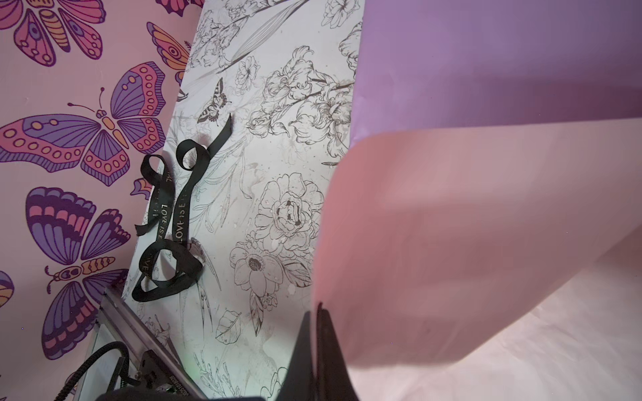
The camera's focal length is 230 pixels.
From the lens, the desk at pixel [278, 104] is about 33.4 cm away.
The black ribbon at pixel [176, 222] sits 38.8 cm from the camera.
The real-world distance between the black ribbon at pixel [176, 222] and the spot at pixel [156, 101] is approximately 30.1 cm.
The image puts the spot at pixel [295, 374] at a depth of 6.3 cm.
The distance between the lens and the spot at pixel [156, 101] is 51.4 cm.
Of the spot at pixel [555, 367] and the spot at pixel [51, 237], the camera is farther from the spot at pixel [51, 237].
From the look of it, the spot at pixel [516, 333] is 17.1 cm from the camera.
